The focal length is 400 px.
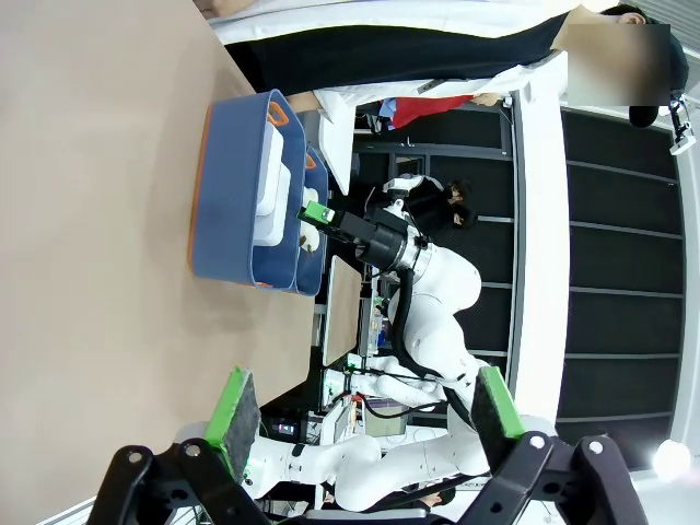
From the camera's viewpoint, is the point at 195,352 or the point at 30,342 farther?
the point at 195,352

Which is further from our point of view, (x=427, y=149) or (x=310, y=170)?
(x=427, y=149)

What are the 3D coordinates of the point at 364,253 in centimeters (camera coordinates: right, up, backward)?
(2.3, 2.3, -60.5)

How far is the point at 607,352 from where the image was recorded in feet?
12.594

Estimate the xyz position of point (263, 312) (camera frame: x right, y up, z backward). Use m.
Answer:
(-0.172, -0.087, -0.772)

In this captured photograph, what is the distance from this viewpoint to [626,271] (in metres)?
3.860

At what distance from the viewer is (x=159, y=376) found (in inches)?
16.86

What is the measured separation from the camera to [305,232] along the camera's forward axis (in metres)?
0.781

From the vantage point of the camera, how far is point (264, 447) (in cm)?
95.6

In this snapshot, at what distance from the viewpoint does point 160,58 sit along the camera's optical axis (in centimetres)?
37.8

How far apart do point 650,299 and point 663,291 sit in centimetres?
23.1

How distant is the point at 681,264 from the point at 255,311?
528.7cm

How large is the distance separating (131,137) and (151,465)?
0.375 meters

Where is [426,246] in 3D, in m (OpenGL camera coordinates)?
(0.125, 0.036, -0.640)

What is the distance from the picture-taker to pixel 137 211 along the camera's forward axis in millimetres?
381

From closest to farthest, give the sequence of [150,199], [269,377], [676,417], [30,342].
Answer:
1. [30,342]
2. [150,199]
3. [269,377]
4. [676,417]

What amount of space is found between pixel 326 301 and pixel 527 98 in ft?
12.610

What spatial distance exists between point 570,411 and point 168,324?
15.281 feet

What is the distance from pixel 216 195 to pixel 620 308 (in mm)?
4769

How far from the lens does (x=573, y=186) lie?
13.254 ft

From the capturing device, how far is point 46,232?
10.15 inches

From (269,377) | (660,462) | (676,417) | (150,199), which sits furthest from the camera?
(676,417)

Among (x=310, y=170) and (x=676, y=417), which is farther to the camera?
(x=676, y=417)
